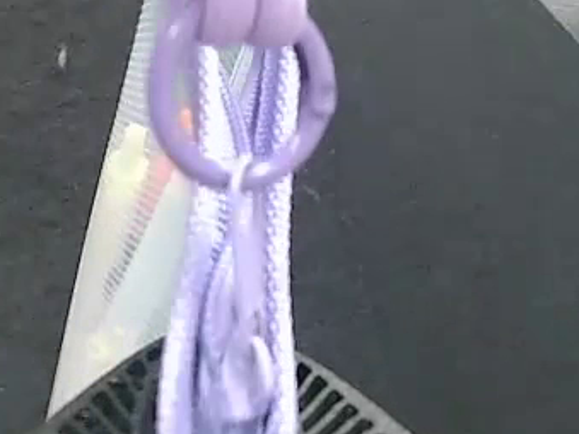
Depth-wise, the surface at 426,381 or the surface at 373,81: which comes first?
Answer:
The surface at 426,381.
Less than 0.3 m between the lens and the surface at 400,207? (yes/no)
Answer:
No.
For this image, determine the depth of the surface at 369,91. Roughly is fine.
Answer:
0.40 m.
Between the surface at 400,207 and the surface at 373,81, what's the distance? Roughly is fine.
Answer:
0.07 m.
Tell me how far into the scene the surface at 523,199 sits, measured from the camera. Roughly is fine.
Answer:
0.40 m.
